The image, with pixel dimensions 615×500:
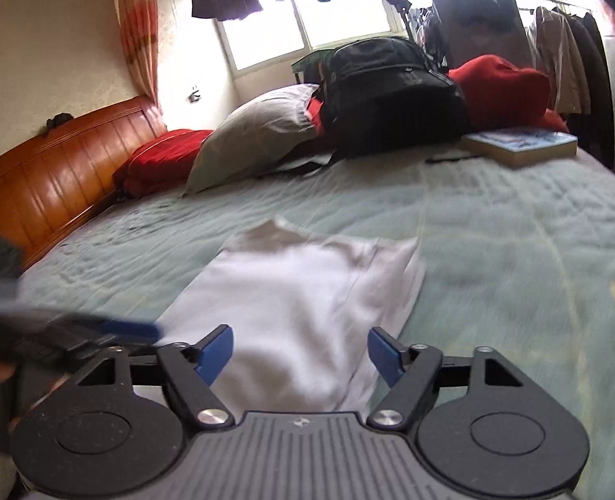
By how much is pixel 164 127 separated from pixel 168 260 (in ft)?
5.339

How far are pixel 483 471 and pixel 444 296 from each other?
8.13 inches

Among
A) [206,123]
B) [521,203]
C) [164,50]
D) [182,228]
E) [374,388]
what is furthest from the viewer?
[206,123]

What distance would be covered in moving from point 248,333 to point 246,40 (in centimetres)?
295.2

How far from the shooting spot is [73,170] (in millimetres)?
1101

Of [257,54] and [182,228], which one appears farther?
[257,54]

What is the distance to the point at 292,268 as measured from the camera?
0.924 ft

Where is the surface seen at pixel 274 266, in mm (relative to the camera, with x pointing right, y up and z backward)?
(-33, -17, -298)

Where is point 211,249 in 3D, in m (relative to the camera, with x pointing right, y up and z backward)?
(-0.142, 0.002, -0.422)

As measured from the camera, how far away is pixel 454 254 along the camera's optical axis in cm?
26.3

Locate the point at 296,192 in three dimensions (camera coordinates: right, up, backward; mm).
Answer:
(-20, 110, -554)

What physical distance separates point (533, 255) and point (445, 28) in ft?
5.398

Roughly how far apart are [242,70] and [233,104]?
36.1 cm

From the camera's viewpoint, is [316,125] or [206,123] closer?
[316,125]

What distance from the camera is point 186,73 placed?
1949 millimetres

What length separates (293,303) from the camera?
232 mm

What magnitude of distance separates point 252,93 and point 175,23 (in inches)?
40.85

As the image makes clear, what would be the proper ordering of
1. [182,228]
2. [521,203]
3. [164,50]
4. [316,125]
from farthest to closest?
[164,50] > [316,125] > [182,228] > [521,203]

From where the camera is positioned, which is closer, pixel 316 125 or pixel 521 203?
pixel 521 203

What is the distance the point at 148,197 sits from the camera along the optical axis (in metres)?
1.062

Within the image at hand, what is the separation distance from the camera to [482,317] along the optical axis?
0.630 feet

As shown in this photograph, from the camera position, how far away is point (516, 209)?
0.304 meters

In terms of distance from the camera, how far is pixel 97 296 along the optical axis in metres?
0.398
